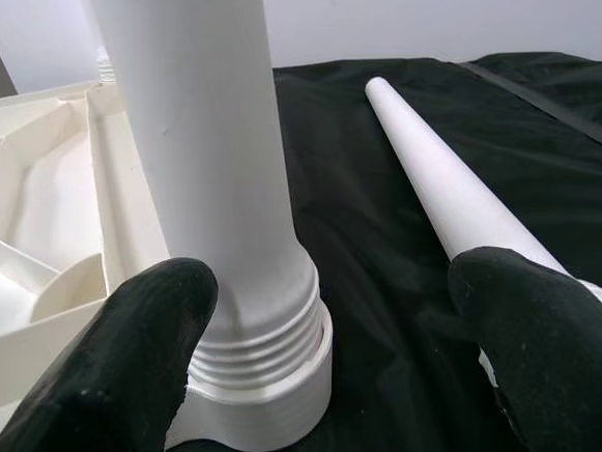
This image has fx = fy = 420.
Q: Estimate how far from the lens point [320, 78] is.
A: 494 mm
Q: Estimate how far from the lens point [231, 428] is.
A: 125 mm
Q: Estimate how far from the lens point [152, 294] is.
A: 74 mm
Q: Estimate how far from the lens point [68, 29] is.
A: 461 mm
Q: Estimate how far from the lens point [232, 365] is.
A: 114 mm
Q: Estimate how far from the lens point [85, 340] is.
A: 64 mm
Q: Check whether the distance from the camera to point [241, 38] exceeds 100 mm.
A: no
Q: need distance point [241, 38] to point [320, 78]
A: 434 mm
